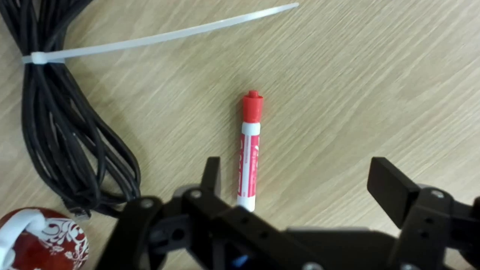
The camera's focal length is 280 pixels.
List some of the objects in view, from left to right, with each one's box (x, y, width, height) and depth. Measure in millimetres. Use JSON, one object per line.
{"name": "black cable bundle", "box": [0, 0, 140, 217], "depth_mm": 195}
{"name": "red and white mug", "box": [0, 208, 88, 62], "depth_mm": 228}
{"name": "white zip tie", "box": [22, 3, 277, 61], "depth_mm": 186}
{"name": "red marker", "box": [237, 90, 26, 122], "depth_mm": 236}

